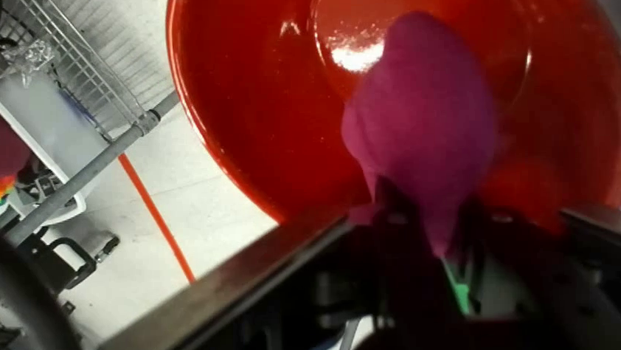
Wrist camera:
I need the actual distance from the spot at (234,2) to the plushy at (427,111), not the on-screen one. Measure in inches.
about 4 inches
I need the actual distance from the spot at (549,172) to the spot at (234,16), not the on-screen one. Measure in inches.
about 5 inches
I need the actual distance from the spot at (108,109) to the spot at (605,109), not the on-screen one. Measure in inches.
about 45 inches
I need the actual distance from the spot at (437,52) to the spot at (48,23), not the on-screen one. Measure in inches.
about 46 inches
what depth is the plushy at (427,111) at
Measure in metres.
about 0.14 metres
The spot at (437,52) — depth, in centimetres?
about 14 centimetres
